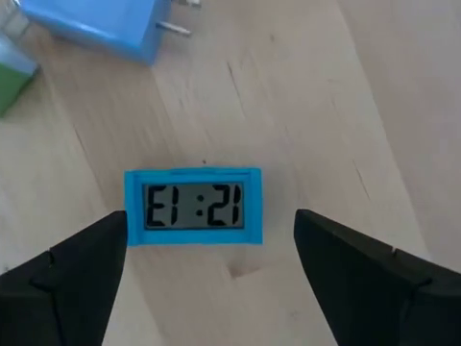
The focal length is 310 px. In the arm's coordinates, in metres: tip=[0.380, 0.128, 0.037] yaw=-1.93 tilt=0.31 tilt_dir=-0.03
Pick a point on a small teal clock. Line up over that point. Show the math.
Small teal clock: at (195, 206)
Where the gripper would land: (215, 206)
Gap right in the image ≈ -0.009 m
Gap up in the image ≈ 0.000 m
Image right, in the arm's axes = (cos(yaw), sin(yaw)) = (cos(-1.93), sin(-1.93)) = (-0.352, -0.936)
Image up, in the arm's axes = (-sin(yaw), cos(yaw)) = (0.936, -0.352)
Move = gap right · image right + gap up · image up = -0.009 · (-0.352, -0.936) + 0.000 · (0.936, -0.352) = (0.003, 0.008) m
Goal = tip + move = (0.380, 0.128) + (0.003, 0.008) = (0.383, 0.136) m
Length of the move = √(0.003² + 0.008²) = 0.009 m
Lined up already (within 0.02 m)? 0.009 < 0.02, so yes
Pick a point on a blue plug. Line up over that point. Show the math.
Blue plug: at (110, 20)
Where the gripper would land: (215, 206)
Gap right in the image ≈ -0.042 m
Gap up in the image ≈ 0.078 m
Image right, in the arm's axes = (cos(yaw), sin(yaw)) = (cos(-1.93), sin(-1.93)) = (-0.352, -0.936)
Image up, in the arm's axes = (-sin(yaw), cos(yaw)) = (0.936, -0.352)
Move = gap right · image right + gap up · image up = -0.042 · (-0.352, -0.936) + 0.078 · (0.936, -0.352) = (0.088, 0.012) m
Goal = tip + move = (0.380, 0.128) + (0.088, 0.012) = (0.468, 0.140) m
Length of the move = √(0.088² + 0.012²) = 0.089 m
Lined up already (within 0.02 m)? 0.089 ≥ 0.02, so no
